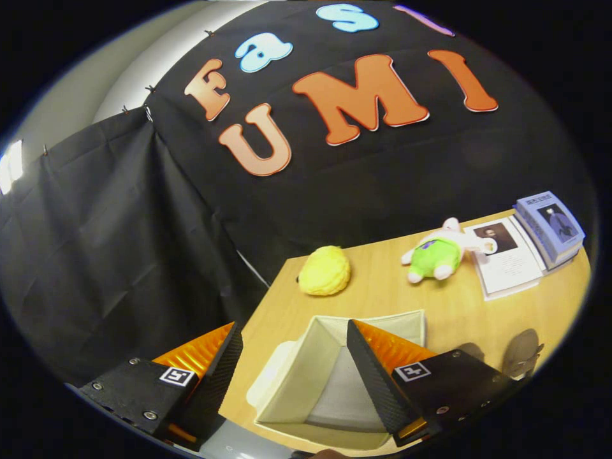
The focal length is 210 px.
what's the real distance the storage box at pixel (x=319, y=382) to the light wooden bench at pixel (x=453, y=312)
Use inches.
12.5 in

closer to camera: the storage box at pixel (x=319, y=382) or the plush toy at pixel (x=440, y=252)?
the storage box

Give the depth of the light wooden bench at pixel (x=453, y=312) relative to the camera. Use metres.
0.315 m

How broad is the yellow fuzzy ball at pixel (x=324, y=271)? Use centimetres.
14.5 cm

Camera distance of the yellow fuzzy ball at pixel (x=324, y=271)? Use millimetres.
546 mm

